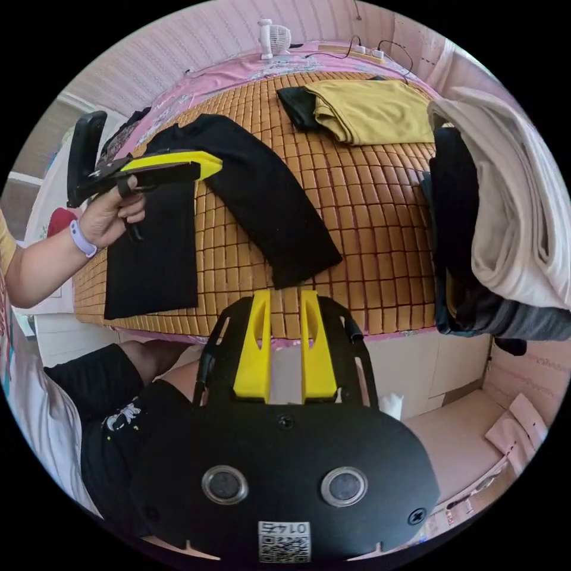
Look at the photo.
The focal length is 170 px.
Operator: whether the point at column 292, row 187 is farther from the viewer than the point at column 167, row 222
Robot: no
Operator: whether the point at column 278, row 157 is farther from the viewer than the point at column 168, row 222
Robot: no
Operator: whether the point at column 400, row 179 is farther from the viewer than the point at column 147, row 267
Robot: no
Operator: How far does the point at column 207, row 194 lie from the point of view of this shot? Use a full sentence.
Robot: By my estimate, the point at column 207, row 194 is 33 cm from the camera.
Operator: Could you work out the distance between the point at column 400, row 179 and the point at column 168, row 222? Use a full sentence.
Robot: Measured point to point, the point at column 400, row 179 and the point at column 168, row 222 are 55 cm apart.
